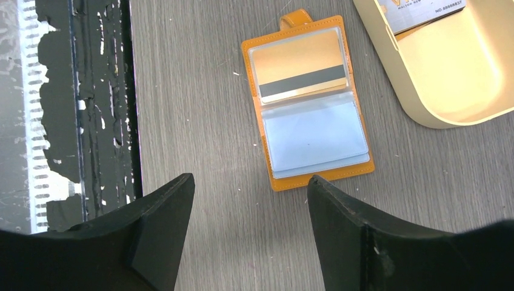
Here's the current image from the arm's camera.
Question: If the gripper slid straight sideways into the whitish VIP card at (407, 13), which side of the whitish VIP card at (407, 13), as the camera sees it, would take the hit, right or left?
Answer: Left.

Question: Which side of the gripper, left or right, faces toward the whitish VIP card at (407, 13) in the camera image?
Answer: Right.

